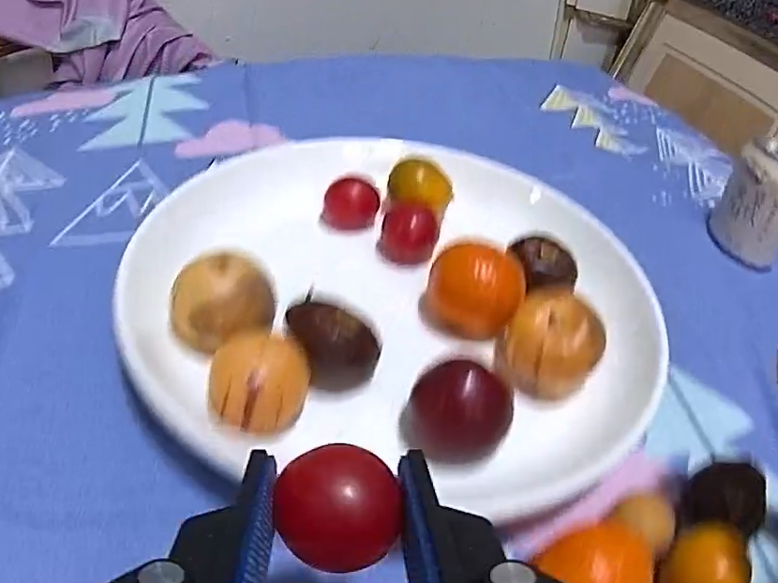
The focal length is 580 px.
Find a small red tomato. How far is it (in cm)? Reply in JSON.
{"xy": [335, 494], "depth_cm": 10.8}
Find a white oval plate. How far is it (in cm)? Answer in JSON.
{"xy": [257, 201], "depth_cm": 32.0}
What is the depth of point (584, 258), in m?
0.298
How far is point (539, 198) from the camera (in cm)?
32.3
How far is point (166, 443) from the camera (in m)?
0.223
